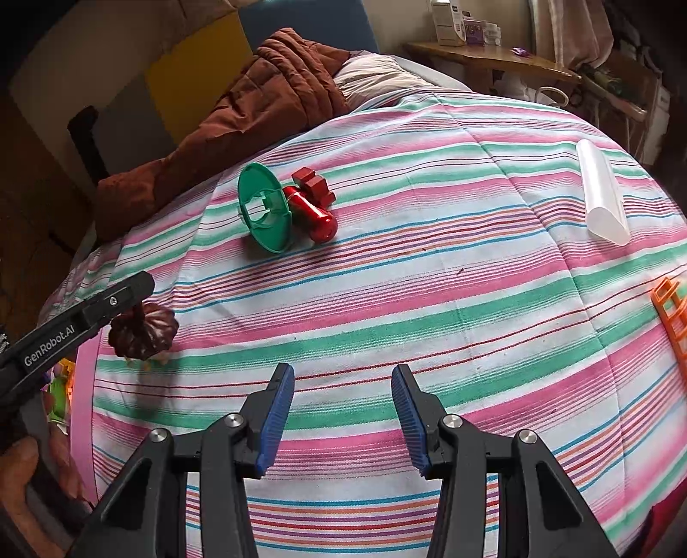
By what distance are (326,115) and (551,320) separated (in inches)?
15.13

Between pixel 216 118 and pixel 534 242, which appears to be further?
pixel 216 118

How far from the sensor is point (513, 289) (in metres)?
0.146

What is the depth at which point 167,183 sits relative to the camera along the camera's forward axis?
30.7 cm

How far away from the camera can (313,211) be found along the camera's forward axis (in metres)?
0.196

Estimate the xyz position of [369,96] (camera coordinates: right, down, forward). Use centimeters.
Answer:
(4.6, -33.9, 34.3)

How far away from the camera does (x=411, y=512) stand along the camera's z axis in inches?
3.90

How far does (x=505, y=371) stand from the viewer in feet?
0.404

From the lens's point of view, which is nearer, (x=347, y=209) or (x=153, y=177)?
(x=347, y=209)

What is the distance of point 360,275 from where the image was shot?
0.597ft

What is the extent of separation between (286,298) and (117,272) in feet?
1.016

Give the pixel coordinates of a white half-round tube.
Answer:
(601, 198)

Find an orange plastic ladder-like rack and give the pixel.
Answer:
(672, 322)

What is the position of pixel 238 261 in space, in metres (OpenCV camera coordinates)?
(-0.092, -0.035, 0.221)

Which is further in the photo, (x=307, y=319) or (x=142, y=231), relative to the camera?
(x=142, y=231)

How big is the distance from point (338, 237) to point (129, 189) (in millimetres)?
376

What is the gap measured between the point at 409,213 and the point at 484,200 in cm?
6.9

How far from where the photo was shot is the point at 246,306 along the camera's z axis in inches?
7.62

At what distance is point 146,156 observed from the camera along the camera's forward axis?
2.224 feet
